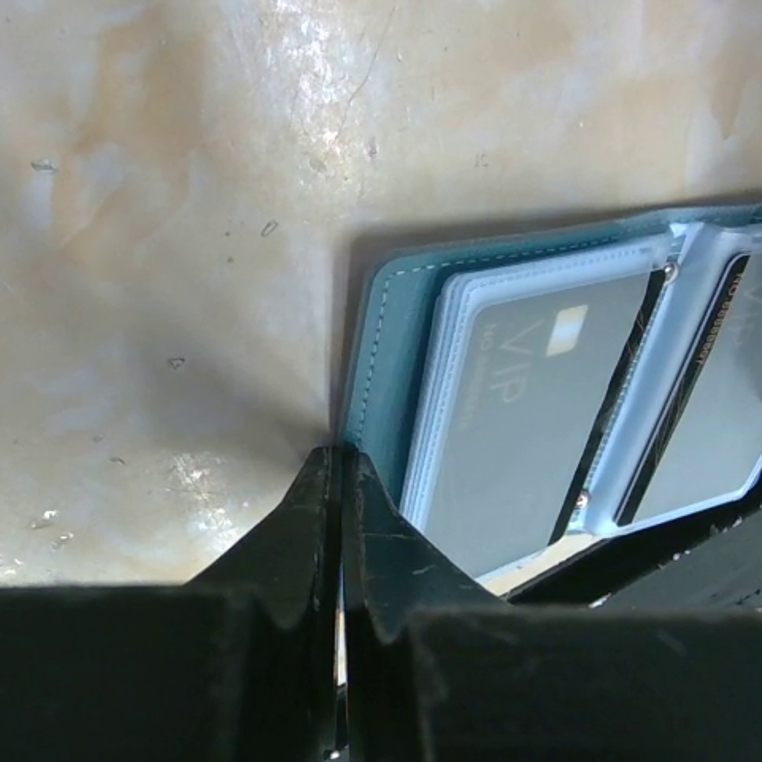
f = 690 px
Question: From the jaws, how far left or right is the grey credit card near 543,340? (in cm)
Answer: 4.2 cm right

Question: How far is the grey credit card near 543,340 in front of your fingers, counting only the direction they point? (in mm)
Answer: 16 mm

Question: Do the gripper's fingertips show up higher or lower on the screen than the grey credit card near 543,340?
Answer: lower

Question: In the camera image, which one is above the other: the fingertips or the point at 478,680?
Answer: the fingertips

